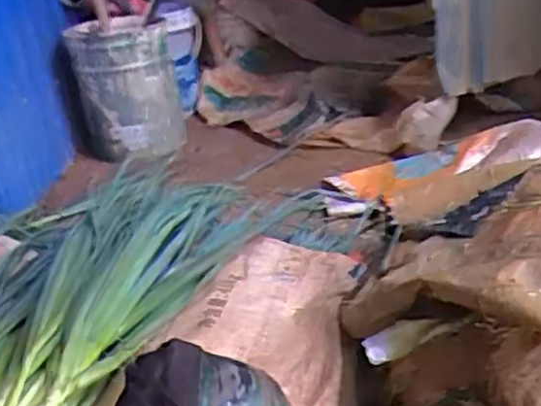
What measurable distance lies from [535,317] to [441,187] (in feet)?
1.60

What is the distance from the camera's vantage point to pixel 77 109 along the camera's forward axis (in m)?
1.78

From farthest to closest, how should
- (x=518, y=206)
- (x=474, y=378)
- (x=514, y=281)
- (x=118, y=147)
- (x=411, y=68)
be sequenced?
1. (x=411, y=68)
2. (x=118, y=147)
3. (x=518, y=206)
4. (x=474, y=378)
5. (x=514, y=281)

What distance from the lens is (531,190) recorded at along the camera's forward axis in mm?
847

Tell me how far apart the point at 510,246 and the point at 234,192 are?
25.46 inches

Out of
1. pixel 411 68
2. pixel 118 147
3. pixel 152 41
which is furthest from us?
pixel 411 68

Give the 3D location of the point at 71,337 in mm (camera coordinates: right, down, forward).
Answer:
(-217, 147, 733)

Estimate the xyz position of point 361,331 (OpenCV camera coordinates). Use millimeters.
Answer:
(105, 148, 750)

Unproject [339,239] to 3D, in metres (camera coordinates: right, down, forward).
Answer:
(0.134, 0.071, 1.266)

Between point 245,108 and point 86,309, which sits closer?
point 86,309

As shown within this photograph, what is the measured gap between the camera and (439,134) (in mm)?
1817

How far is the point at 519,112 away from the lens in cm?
183.2

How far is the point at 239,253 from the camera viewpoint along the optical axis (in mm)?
997

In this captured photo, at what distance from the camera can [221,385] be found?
37.2 centimetres

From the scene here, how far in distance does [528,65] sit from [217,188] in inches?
61.65

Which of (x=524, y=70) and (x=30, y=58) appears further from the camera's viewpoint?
(x=524, y=70)

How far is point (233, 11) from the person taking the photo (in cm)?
195.3

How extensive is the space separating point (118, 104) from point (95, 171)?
0.717ft

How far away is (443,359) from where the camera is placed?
2.427 ft

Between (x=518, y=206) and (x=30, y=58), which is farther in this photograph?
(x=30, y=58)

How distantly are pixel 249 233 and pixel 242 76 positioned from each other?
129.2 centimetres

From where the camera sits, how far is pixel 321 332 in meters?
0.80

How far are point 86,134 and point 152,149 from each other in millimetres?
180
